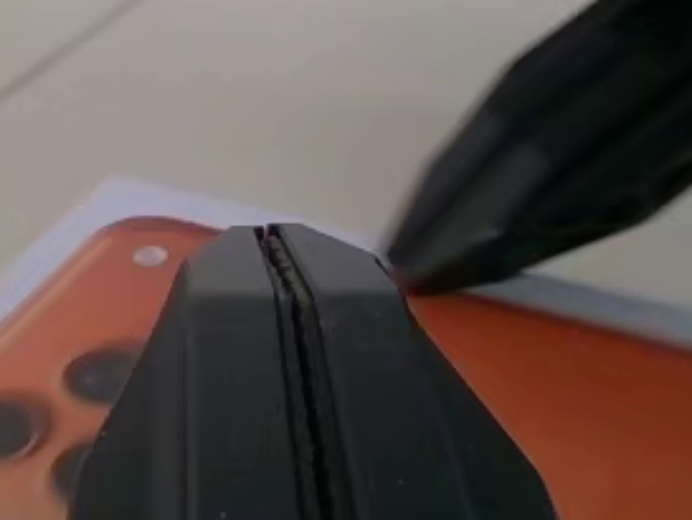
Prompt: Estimate the camera's range to pixel (19, 429).
Response: 14.0 centimeters.

Prompt: Nearer to camera: pixel (457, 414), or pixel (148, 206)?
Response: Pixel (457, 414).

Prompt: Let me check the distance from pixel (148, 206) to pixel (378, 488).
Response: 14.2 centimeters.

Prompt: I need to know which is nearer the camera, pixel (29, 417) or pixel (414, 280).
Response: Pixel (29, 417).

Prompt: Who is nearer to the camera, pixel (244, 201) or pixel (378, 488)?
Response: Pixel (378, 488).

